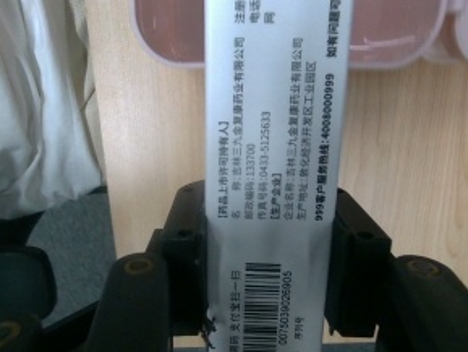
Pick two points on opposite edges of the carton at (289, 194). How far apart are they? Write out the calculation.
Real size ≈ 3.0 cm
Opposite edges: (206, 194), (336, 194)
Apparent size = 336 − 206 = 130 px
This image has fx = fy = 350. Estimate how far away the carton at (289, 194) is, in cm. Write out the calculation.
Depth = focal length × real size / apparent size = 350 × 3.0 / 130 = 8.1 cm
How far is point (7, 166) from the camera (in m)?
0.337
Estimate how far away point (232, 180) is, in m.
0.080
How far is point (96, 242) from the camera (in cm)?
101.4
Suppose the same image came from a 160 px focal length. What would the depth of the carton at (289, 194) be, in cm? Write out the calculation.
Depth = focal length × real size / apparent size = 160 × 3.0 / 130 = 3.7 cm
